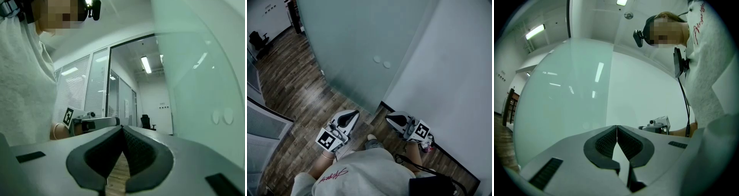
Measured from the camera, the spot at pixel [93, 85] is 4.6 feet away.
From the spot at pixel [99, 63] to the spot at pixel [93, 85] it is 1.4 feet.
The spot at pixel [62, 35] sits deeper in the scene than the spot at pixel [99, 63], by 2.4 feet.
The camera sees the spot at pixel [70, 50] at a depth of 6.6 feet.
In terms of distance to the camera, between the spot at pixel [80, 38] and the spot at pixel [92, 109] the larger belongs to the spot at pixel [80, 38].
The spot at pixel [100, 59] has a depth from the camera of 4.8 feet.
